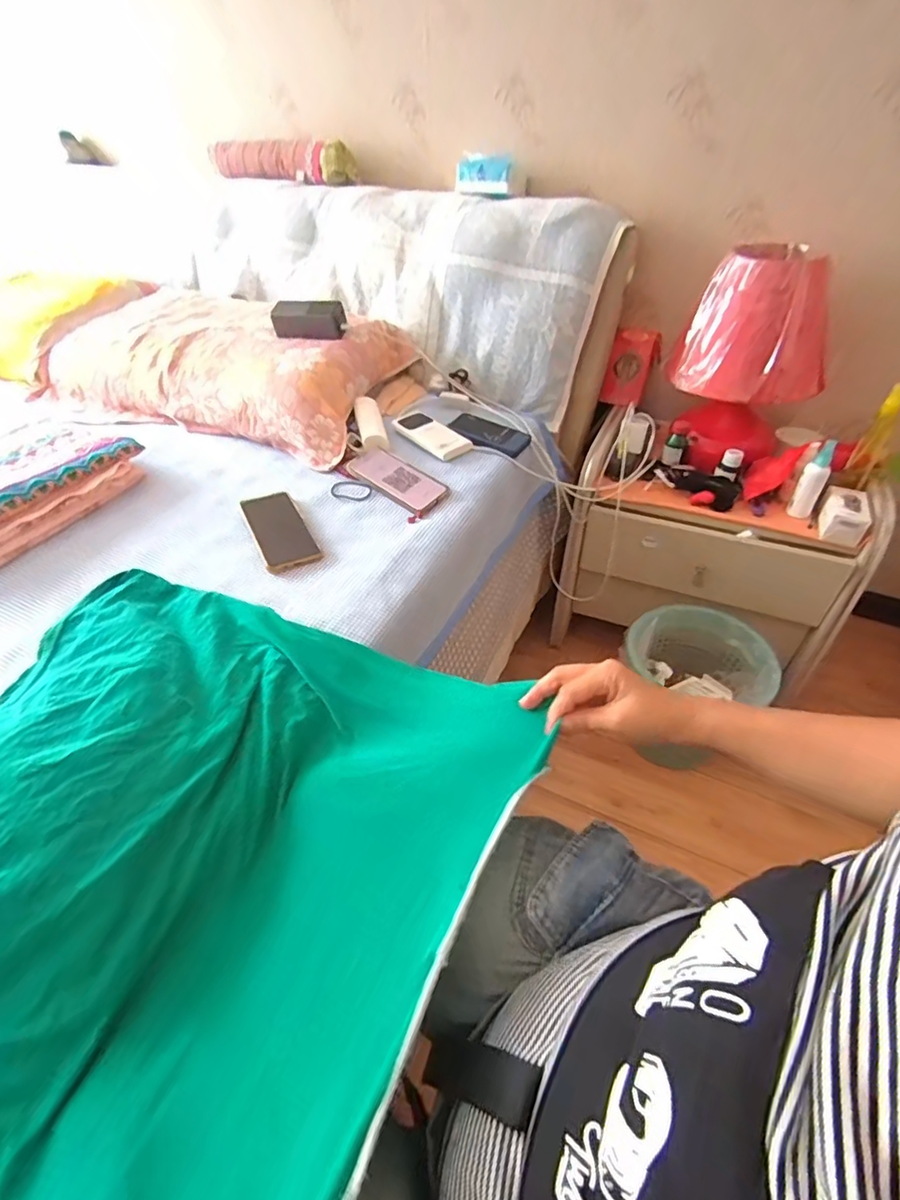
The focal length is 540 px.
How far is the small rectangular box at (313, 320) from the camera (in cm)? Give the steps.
Opposite edges: (271, 320), (346, 320)
Physical size: about 14.2 cm
Apparent size = 346 - 271 = 75 px
Distance from the camera = focal length * physical size / apparent size = 540 * 14.2 / 75 = 102.2 cm
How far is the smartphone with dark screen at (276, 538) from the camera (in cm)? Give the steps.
Opposite edges: (266, 495), (298, 567)
Physical size: about 11.4 cm
Apparent size = sqrt((298 - 266)^2 + (567 - 495)^2) = 79 px
Distance from the camera = focal length * physical size / apparent size = 540 * 11.4 / 79 = 77.9 cm
